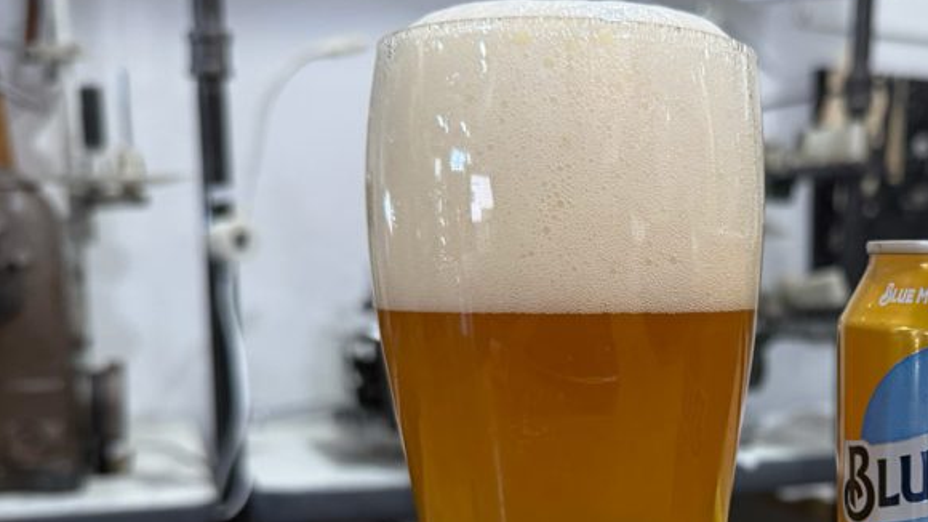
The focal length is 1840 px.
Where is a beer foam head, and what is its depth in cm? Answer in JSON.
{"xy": [562, 160], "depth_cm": 37.8}
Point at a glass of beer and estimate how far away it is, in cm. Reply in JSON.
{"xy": [572, 394], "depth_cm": 38.5}
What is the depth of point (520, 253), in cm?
37.8
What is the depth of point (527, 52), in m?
0.376
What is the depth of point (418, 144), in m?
0.385
